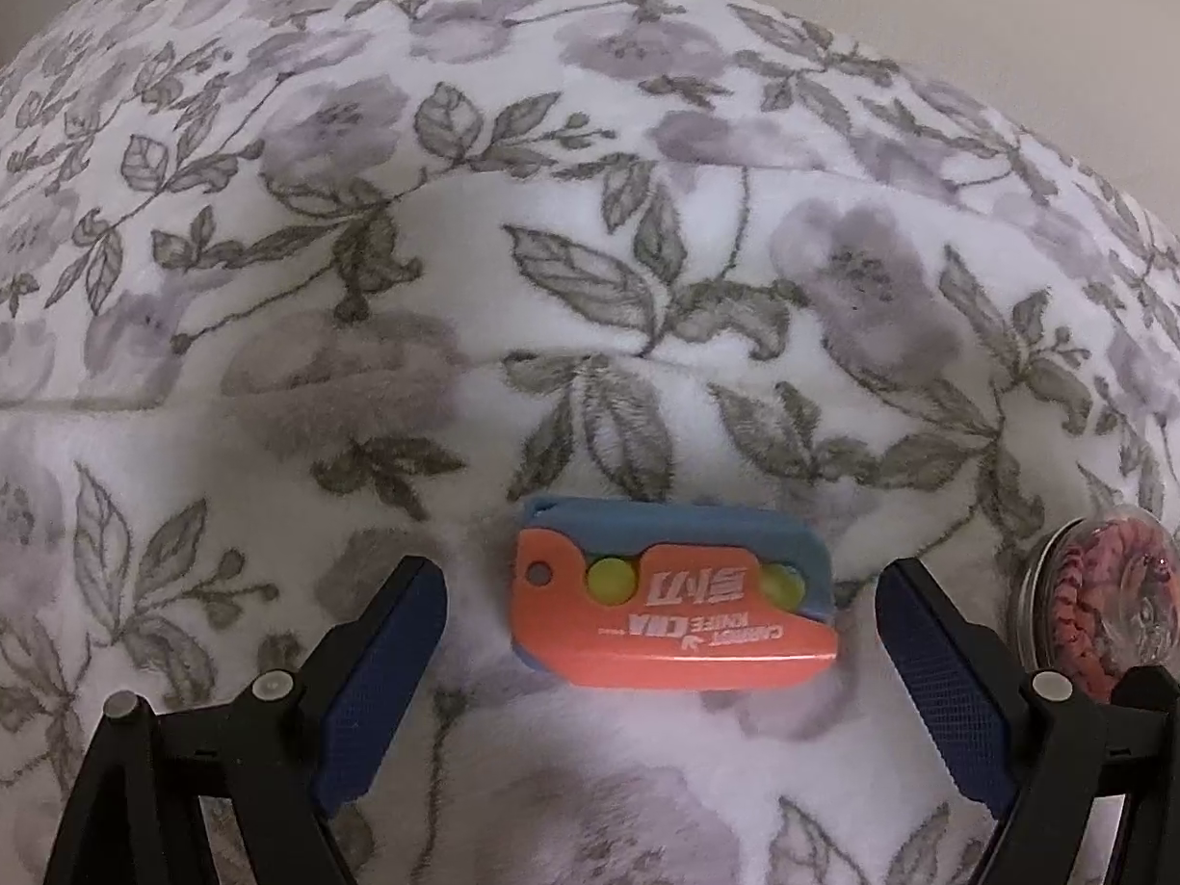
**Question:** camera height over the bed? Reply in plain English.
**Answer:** The camera is at 14.1cm.

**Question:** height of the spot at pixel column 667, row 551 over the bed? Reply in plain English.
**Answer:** Its height is 2.3cm.

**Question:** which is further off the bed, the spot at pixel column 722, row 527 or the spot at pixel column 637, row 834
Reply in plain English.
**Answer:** It's the spot at pixel column 722, row 527.

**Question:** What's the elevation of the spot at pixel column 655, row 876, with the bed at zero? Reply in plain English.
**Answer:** It's 0.0cm up.

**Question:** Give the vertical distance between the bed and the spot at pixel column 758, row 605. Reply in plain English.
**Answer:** It's 2.4cm up.

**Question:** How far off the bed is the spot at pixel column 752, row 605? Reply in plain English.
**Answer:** Its height is 2.4cm.

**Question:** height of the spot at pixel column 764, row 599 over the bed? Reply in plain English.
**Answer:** Its height is 2.4cm.

